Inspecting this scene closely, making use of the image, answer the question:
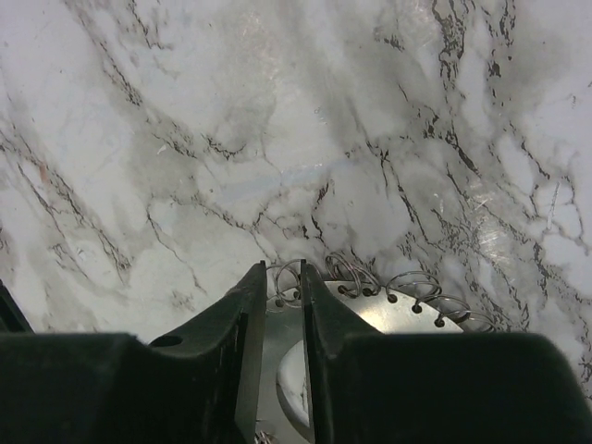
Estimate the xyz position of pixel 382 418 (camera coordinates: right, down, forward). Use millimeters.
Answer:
(7, 16, 30)

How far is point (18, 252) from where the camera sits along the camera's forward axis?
23.4 centimetres

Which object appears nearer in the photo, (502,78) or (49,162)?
(502,78)

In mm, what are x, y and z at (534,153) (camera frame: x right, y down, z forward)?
(85, -26, 130)

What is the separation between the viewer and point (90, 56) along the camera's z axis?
16.7cm

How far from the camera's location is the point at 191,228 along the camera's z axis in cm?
18.6

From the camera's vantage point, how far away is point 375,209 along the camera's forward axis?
15.5cm

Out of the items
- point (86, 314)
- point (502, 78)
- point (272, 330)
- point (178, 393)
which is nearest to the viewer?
point (178, 393)

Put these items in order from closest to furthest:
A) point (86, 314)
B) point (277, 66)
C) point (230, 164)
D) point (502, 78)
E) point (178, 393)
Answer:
point (178, 393)
point (502, 78)
point (277, 66)
point (230, 164)
point (86, 314)

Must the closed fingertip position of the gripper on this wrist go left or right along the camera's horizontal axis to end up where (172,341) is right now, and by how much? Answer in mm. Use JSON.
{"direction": "left", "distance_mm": 20}

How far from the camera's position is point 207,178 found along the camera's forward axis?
173 mm

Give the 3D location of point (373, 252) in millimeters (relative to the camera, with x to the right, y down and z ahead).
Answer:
(33, 13, 162)

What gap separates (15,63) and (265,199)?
14.6cm

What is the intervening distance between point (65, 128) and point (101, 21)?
59 millimetres

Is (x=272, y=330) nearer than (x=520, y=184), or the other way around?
(x=520, y=184)

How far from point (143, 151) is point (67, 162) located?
0.170 feet

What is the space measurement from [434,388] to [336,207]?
13.0 centimetres

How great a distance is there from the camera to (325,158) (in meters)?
0.153

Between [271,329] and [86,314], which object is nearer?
[271,329]

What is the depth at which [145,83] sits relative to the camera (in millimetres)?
164

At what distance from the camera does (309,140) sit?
152mm

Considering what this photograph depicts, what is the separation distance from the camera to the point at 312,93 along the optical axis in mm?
145

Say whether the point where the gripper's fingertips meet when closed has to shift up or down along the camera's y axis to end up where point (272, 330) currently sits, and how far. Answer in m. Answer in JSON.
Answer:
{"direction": "down", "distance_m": 0.036}

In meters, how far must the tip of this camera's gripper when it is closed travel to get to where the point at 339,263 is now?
0.032

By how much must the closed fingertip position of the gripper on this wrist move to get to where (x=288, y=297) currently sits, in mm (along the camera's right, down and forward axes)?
(1, 17, 31)

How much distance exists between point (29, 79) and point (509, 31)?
8.50 inches

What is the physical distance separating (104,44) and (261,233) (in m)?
0.111
